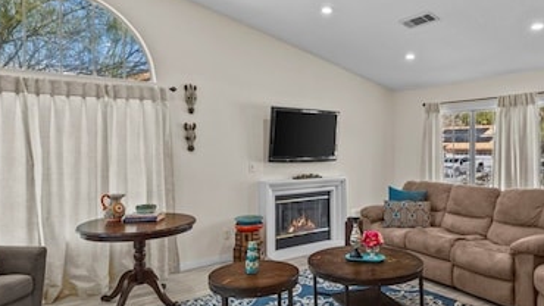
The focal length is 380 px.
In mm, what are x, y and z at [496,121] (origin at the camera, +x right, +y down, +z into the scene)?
(3035, -429, 4765)

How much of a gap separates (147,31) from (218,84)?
96 centimetres

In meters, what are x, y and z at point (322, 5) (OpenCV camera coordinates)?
(0.56, -1.57, 3.93)

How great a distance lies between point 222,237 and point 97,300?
57.3 inches

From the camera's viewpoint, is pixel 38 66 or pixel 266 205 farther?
pixel 266 205

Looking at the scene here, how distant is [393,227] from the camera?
4370 mm

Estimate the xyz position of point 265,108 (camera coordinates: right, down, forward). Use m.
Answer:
(-0.06, -0.60, 5.04)

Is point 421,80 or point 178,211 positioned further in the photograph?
point 421,80

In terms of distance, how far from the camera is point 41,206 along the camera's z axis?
3.74 metres

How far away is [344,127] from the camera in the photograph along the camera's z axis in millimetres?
5799

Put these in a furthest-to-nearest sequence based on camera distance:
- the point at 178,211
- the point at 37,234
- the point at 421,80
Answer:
1. the point at 421,80
2. the point at 178,211
3. the point at 37,234

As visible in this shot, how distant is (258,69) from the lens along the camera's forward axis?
16.3 feet

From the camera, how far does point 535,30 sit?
354 centimetres

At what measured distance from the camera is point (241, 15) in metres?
4.62

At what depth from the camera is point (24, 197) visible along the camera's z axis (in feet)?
12.1

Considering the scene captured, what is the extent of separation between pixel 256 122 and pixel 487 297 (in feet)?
10.6

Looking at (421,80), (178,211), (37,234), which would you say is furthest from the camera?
(421,80)

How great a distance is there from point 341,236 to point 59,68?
409 centimetres

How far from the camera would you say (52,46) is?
3.96 meters

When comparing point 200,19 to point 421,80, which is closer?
point 200,19

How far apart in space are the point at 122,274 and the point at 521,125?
4949 millimetres

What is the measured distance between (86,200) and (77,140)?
602 mm

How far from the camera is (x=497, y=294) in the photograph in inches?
121
